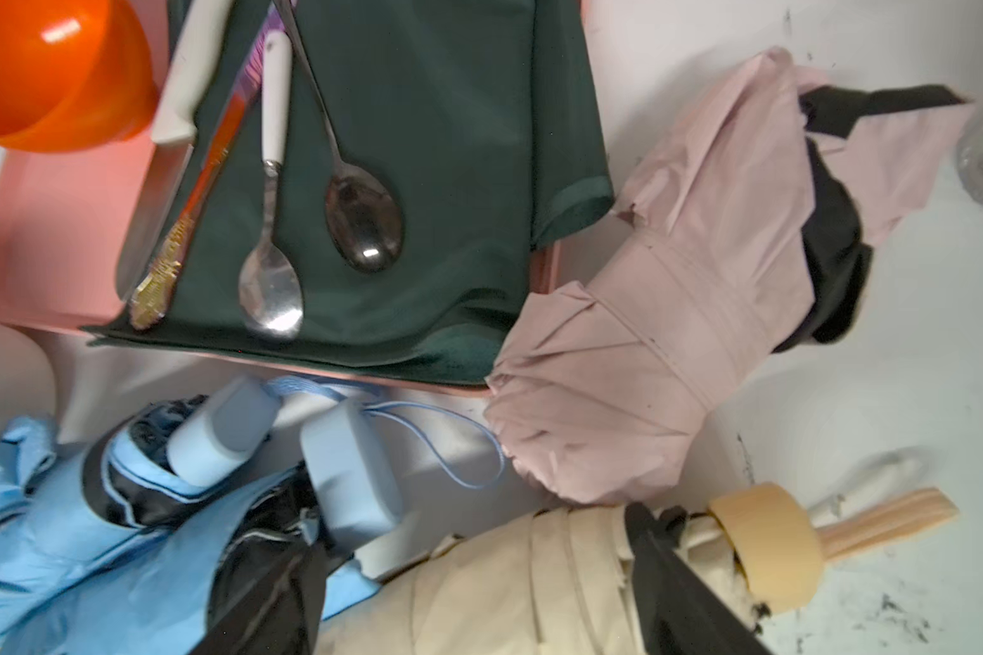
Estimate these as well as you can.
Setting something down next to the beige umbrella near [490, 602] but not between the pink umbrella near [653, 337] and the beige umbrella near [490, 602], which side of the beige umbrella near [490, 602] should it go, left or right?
Left

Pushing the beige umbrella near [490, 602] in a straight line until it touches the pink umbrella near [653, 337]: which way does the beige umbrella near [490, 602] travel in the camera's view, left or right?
Right

